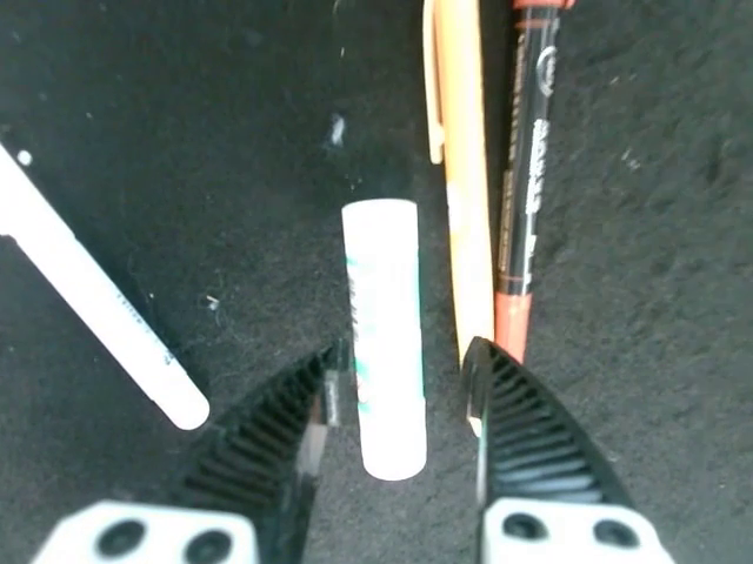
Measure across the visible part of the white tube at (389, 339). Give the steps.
Physical size ≈ 1.9 cm
Opposite edges: (353, 341), (420, 338)
Apparent size = √((420 − 353)² + (341 − 338)²) = 67 px
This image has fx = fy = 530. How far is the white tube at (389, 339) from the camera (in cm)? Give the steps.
Depth = focal length × physical size / apparent size = 530 × 1.9 / 67 = 15.0 cm
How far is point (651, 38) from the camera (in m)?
0.156
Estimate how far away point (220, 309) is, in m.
0.169
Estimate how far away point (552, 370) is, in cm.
18.4
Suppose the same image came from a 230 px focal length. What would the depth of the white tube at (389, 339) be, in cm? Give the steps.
Depth = focal length × physical size / apparent size = 230 × 1.9 / 67 = 6.5 cm
